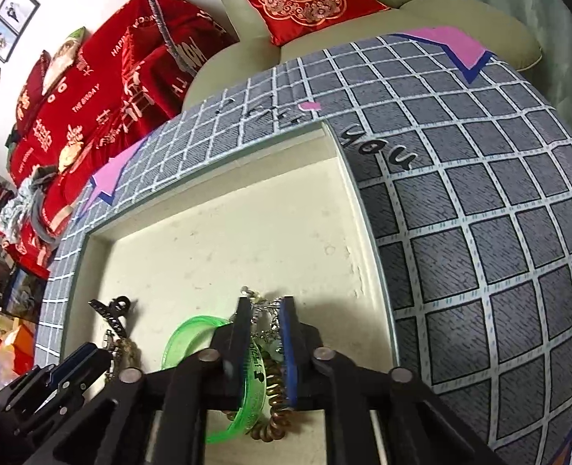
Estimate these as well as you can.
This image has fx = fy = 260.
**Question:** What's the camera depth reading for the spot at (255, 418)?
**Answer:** 4.1 inches

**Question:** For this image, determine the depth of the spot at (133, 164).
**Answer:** 13.8 inches

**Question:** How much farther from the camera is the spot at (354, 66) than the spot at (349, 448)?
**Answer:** 8.0 inches

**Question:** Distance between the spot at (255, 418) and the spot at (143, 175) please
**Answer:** 12.6 inches

